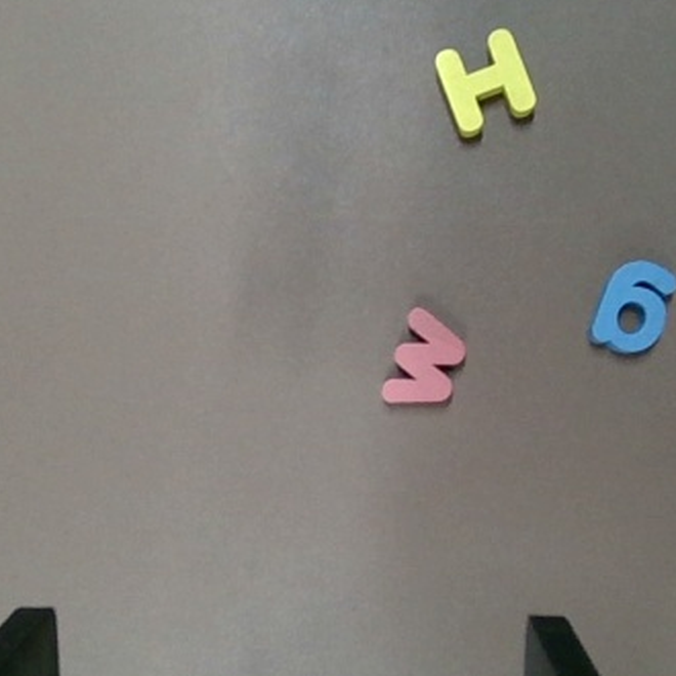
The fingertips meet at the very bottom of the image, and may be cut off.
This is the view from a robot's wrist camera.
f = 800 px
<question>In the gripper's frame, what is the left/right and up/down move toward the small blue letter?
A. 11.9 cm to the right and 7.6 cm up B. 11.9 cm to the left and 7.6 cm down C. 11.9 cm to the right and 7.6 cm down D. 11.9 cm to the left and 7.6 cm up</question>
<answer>A. 11.9 cm to the right and 7.6 cm up</answer>
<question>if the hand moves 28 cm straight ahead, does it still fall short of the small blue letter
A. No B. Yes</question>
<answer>A. No</answer>
